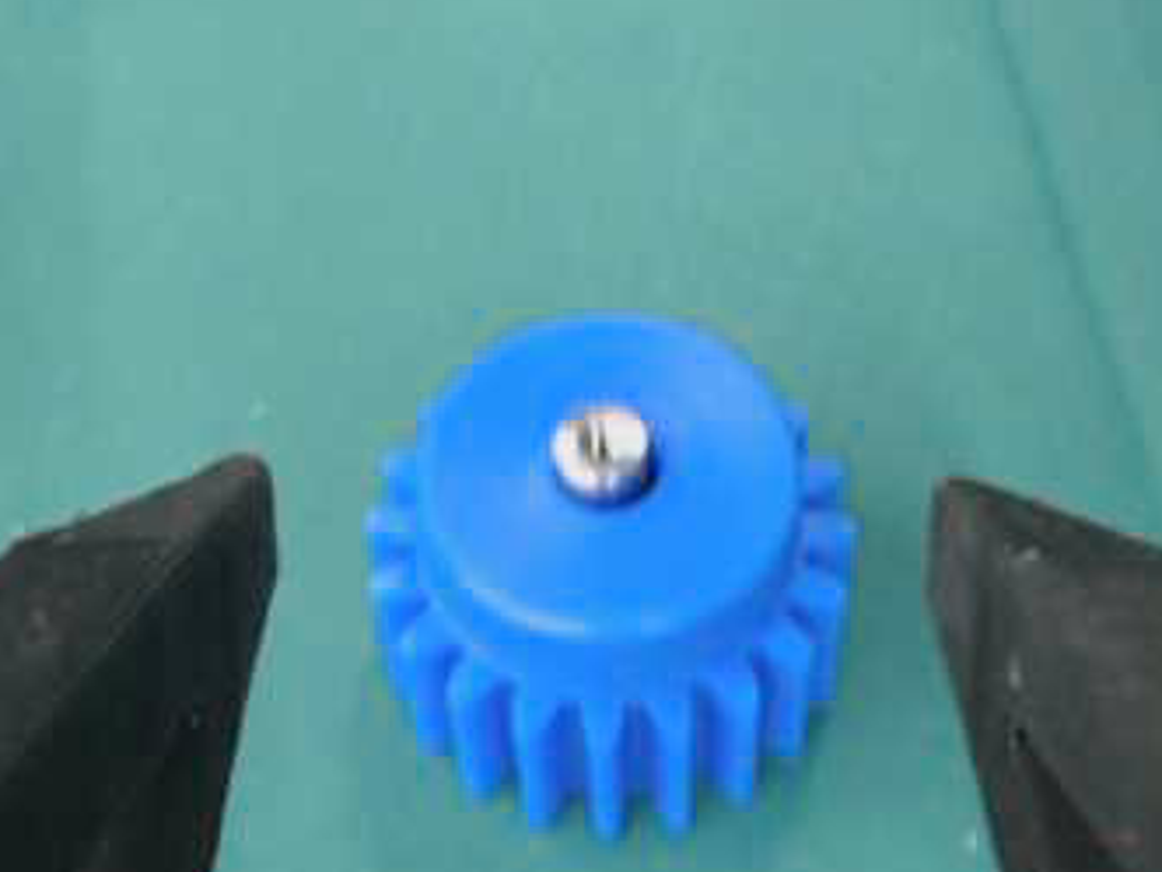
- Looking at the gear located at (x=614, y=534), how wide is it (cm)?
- 6.1 cm
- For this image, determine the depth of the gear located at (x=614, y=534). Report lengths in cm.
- 28.2 cm
